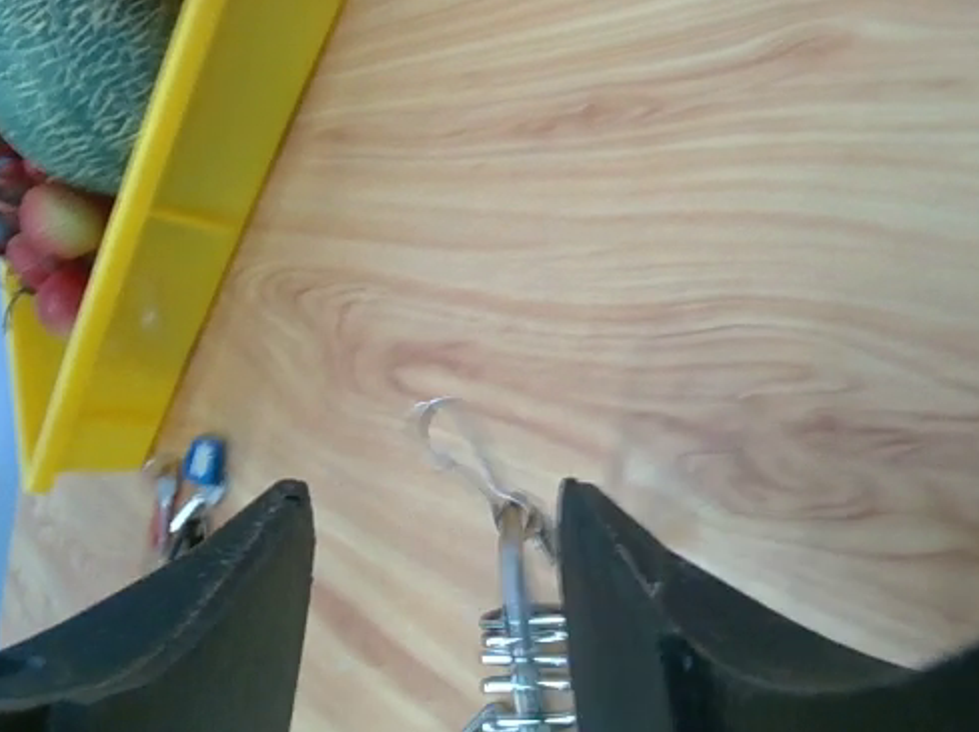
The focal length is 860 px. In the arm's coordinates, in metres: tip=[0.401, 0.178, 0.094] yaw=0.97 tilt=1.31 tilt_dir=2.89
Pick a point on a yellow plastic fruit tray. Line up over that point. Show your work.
Yellow plastic fruit tray: at (95, 381)
Going straight down, the gripper lands at: (687, 528)
Gap right in the image ≈ -0.308 m
Gap up in the image ≈ 0.097 m
Image right, in the arm's axes = (cos(yaw), sin(yaw)) = (cos(0.97), sin(0.97)) = (0.565, 0.825)
Image up, in the arm's axes = (-sin(yaw), cos(yaw)) = (-0.825, 0.565)
Move = gap right * image right + gap up * image up = -0.308 * (0.565, 0.825) + 0.097 * (-0.825, 0.565) = (-0.254, -0.199) m
Target = tip + move = (0.401, 0.178) + (-0.254, -0.199) = (0.147, -0.021) m
Distance to move = sqrt((-0.254)^2 + (-0.199)^2) = 0.323 m
Lined up before the move (within 0.02 m)? 0.323 >= 0.02, so no
